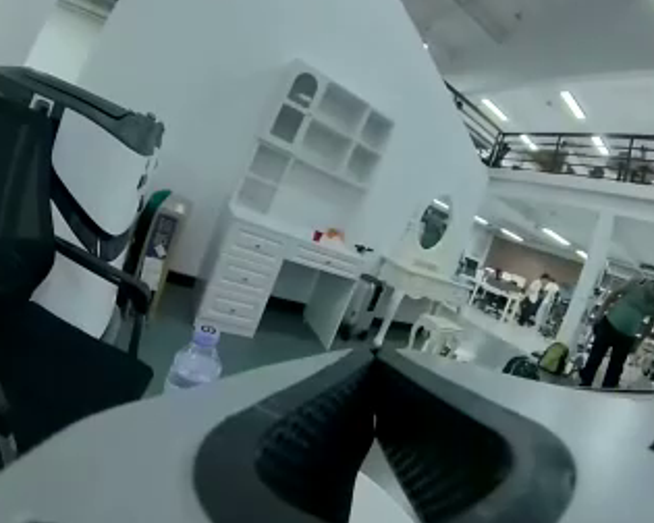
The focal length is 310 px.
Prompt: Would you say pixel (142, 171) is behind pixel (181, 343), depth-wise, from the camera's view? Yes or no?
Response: no

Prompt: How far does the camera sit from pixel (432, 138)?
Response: 273 centimetres

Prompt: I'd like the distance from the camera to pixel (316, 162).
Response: 223 centimetres

